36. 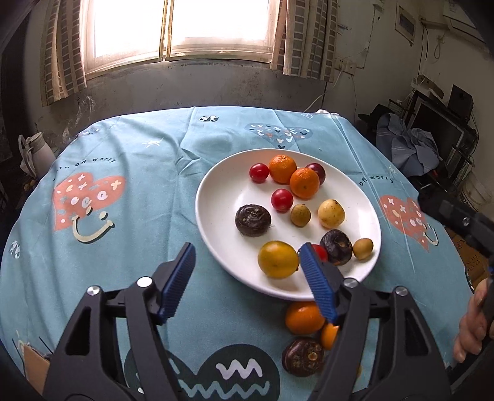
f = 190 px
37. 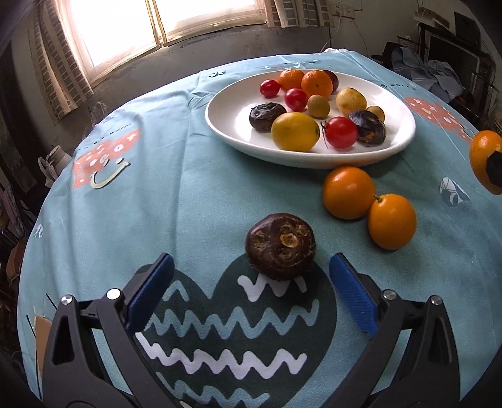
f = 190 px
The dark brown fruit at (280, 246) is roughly 0.04 metres across.
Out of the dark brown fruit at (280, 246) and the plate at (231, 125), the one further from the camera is the plate.
